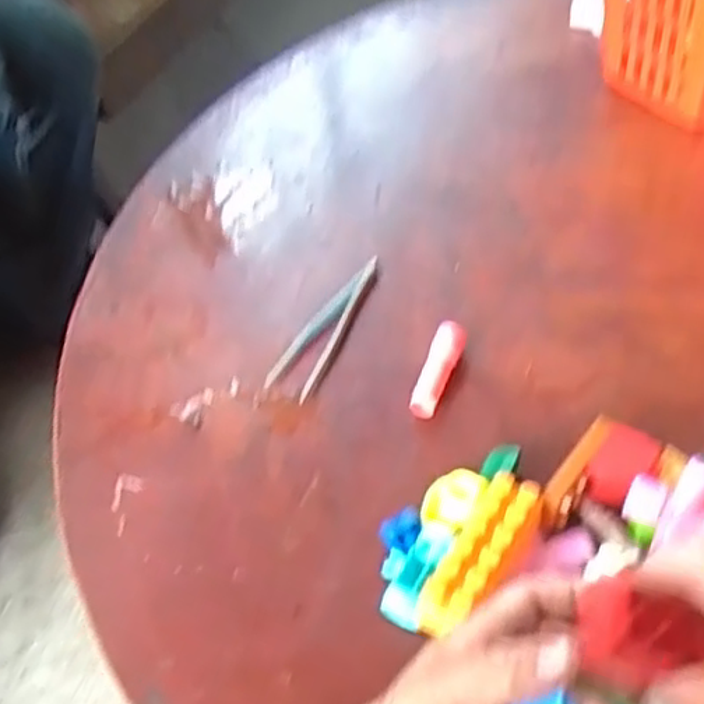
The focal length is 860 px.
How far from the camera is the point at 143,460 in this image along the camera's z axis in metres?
0.536

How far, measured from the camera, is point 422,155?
68.9 centimetres

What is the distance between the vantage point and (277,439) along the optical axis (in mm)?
538

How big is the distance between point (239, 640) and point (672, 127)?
1.677ft

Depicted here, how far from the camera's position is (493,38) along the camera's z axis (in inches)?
31.30

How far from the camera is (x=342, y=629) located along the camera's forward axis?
1.513ft

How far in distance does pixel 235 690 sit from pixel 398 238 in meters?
0.338

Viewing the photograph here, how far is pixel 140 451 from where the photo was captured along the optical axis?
54.1 cm

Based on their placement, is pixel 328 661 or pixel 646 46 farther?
pixel 646 46

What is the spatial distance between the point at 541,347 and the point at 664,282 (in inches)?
4.10

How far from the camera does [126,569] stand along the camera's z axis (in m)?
0.494

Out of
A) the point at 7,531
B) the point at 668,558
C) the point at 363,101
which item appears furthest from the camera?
the point at 7,531

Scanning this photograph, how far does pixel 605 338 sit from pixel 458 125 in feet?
0.790

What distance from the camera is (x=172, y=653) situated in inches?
17.75

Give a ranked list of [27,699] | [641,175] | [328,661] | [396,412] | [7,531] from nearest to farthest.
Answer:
[328,661], [396,412], [641,175], [27,699], [7,531]

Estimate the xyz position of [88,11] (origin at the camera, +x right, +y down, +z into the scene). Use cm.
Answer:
(-43.0, -55.4, 145.9)

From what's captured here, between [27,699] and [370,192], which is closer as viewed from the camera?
[370,192]

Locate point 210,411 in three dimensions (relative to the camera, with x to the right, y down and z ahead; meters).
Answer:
(-0.091, 0.039, 0.556)

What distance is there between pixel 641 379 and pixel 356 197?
25.9cm

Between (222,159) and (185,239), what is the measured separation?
3.70 inches

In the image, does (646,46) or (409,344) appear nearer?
(409,344)

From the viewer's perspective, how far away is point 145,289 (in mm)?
632

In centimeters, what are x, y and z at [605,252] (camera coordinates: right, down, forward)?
(17.7, -6.9, 60.6)
